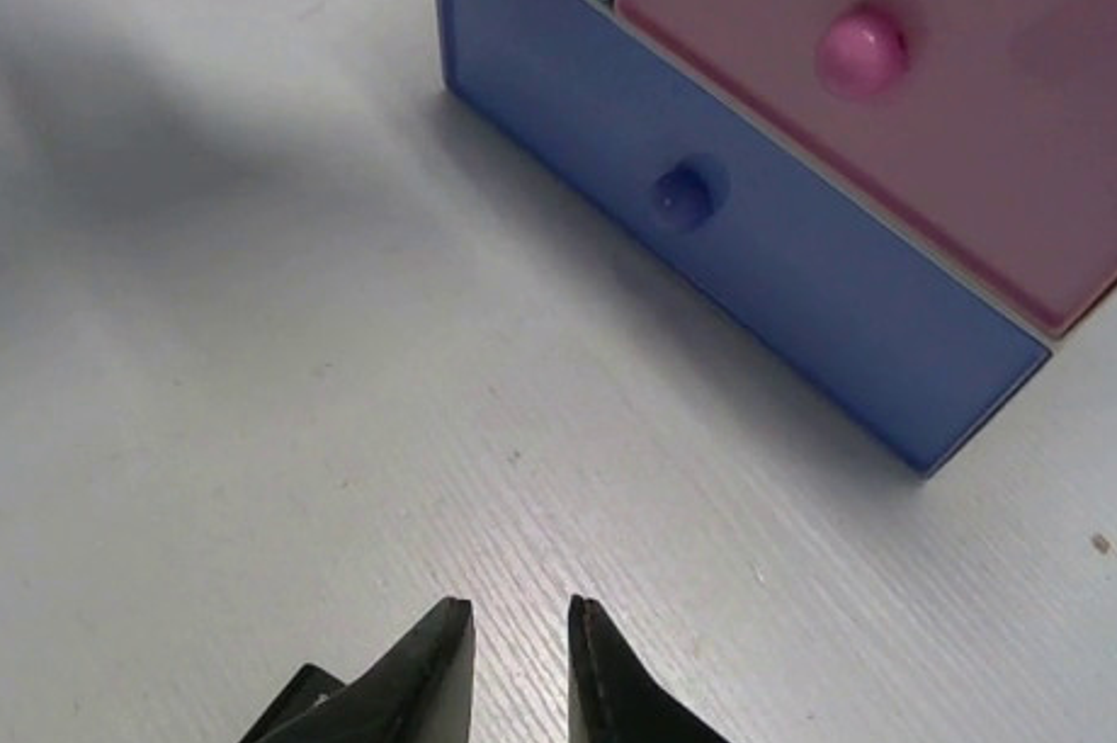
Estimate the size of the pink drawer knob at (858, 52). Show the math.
Real span ≈ 1.8 cm
Edges: (832, 26), (889, 83)
Apparent span = √((889 - 832)² + (83 - 26)²) = 81 px
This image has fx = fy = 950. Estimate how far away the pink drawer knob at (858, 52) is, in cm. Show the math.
Distance = focal length × real span / apparent span = 950 × 1.8 / 81 = 21.1 cm
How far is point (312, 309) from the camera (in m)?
0.32
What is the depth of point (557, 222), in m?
0.34
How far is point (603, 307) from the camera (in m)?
0.32
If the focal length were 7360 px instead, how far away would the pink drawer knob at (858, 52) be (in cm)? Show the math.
Distance = focal length × real span / apparent span = 7360 × 1.8 / 81 = 163.6 cm
